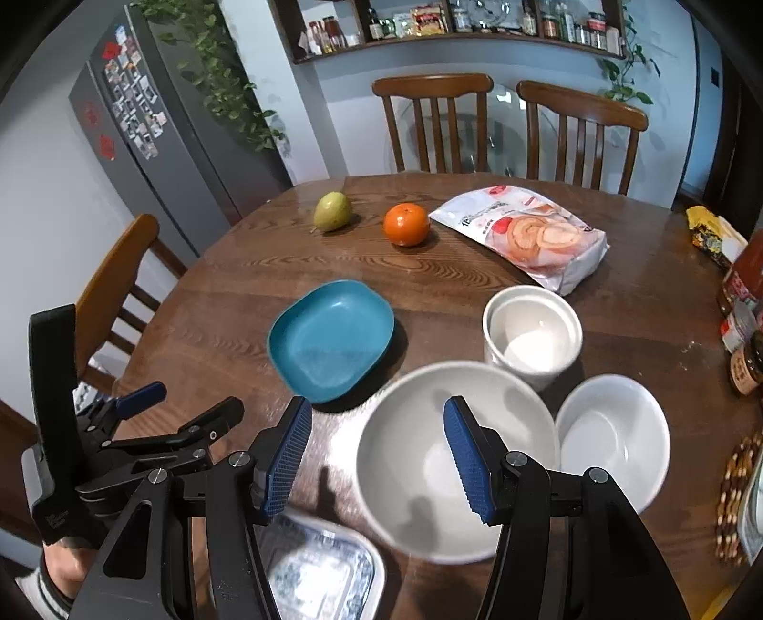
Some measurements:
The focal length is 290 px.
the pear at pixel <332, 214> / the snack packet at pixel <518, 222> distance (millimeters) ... 262
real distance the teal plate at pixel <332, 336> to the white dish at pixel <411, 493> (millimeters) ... 186
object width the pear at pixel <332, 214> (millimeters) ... 60
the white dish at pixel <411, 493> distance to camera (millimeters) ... 203
